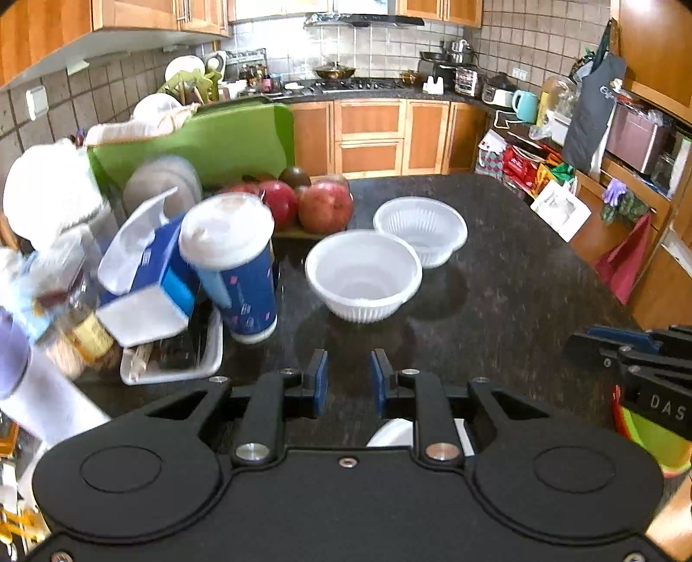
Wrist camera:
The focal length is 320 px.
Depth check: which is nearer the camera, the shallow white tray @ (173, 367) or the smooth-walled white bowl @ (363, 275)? shallow white tray
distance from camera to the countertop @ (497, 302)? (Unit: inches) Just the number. 16.2
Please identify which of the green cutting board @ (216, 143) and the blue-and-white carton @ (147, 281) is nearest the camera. blue-and-white carton
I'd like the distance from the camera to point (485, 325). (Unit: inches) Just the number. 15.0
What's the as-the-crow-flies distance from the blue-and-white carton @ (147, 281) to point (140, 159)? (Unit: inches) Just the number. 14.6
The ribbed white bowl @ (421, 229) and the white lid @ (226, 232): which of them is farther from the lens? ribbed white bowl
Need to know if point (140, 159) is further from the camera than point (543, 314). Yes
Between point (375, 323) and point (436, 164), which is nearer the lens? point (375, 323)
